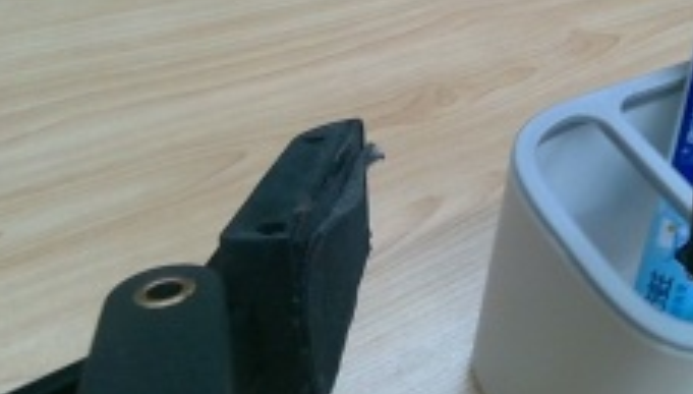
(1) Can you tell me which is farther away, the holder at 615,377 or the spot at 514,285?
[a] the holder at 615,377 [b] the spot at 514,285
Solution: b
(2) Work out how far the spot at 306,297 is from the camera's viewpoint.
[a] 8.5 inches [b] 1.7 inches [c] 5.0 inches [d] 2.9 inches
Solution: d
(3) i need the depth for the spot at 71,209
[a] 11.7 inches [b] 19.1 inches [c] 7.2 inches [d] 4.4 inches
Solution: a
(4) does the spot at 154,87 exceed 20 inches in distance from the camera
[a] Yes [b] No
Solution: b
(5) Camera-to-spot at 212,227 range?
[a] 11.5 inches [b] 3.4 inches [c] 6.2 inches [d] 21.1 inches
Solution: a
